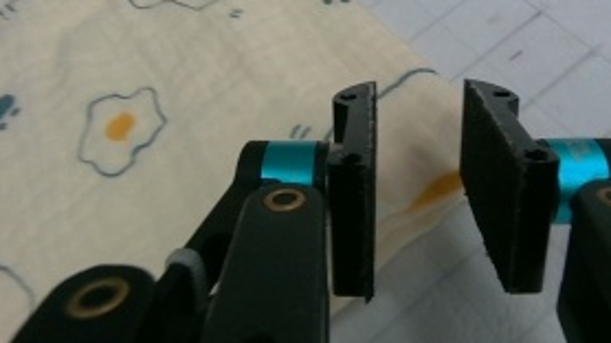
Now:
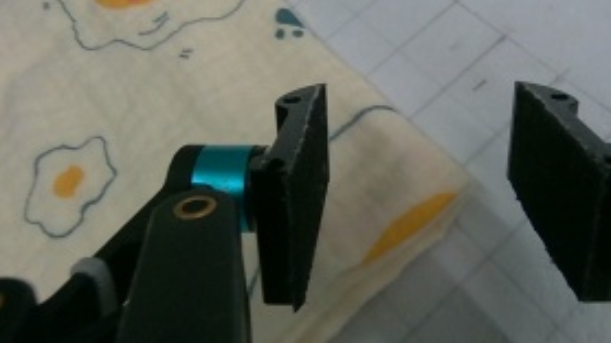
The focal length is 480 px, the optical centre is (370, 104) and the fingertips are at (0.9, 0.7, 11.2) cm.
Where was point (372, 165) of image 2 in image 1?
[417, 125]
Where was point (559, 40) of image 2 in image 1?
[593, 18]
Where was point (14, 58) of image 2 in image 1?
[68, 13]
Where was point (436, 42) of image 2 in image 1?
[474, 15]
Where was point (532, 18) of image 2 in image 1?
out of view
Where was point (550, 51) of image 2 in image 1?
[584, 27]
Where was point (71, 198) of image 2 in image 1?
[123, 142]
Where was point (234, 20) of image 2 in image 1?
out of view
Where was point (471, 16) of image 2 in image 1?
out of view
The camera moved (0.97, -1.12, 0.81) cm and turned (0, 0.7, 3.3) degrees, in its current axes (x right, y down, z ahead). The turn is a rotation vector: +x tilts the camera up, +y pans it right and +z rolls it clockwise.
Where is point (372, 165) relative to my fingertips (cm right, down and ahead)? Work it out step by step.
Match in image 1: (417, 125)
Lens distortion: small
Corrected for the turn = (417, 125) rotated by (0, -0.7, -3.3) degrees = (412, 122)
Disparity in y = 122 - 165 = -43 px
Pixels from centre = 122 - 104 = 18 px
Depth = (focal length × move down - pixels from centre × move ahead) / disparity = (480 × (-1.12) - 18 × 0.81) / (-43) = (-537.6 - 14.58) / (-43) = -552.18 / (-43) = 12.8 cm
Right of the camera = (x - centre x) × depth / focal length = (372 - 370) × 12.8 / 480 = 0.1 cm
Down from the camera = (y - centre y) × depth / focal length = (165 - 104) × 12.8 / 480 = 1.6 cm
From the fingertips = (right, down, depth) - fingertips = (0.1, 1.6, 12.8) - (0.9, 0.7, 11.2) = (-0.8, 0.9, 1.6) cm
Would the fingertips close on that exact spot? maybe
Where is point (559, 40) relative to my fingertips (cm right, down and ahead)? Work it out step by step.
Match in image 1: (593, 18)
Lens distortion: small
Corrected for the turn = (593, 18) rotated by (0, -0.7, -3.3) degrees = (581, 6)
Disparity in y = 6 - 40 = -34 px
Pixels from centre = 6 - 104 = -98 px
Depth = (focal length × move down - pixels from centre × move ahead) / disparity = (480 × (-1.12) - (-98) × 0.81) / (-34) = (-537.6 - (-79.38)) / (-34) = -458.22 / (-34) = 13.5 cm
Right of the camera = (x - centre x) × depth / focal length = (559 - 370) × 13.5 / 480 = 5.3 cm
Down from the camera = (y - centre y) × depth / focal length = (40 - 104) × 13.5 / 480 = -1.8 cm
From the fingertips = (right, down, depth) - fingertips = (5.3, -1.8, 13.5) - (0.9, 0.7, 11.2) = (4.4, -2.5, 2.3) cm
Would the fingertips close on that exact spot? no
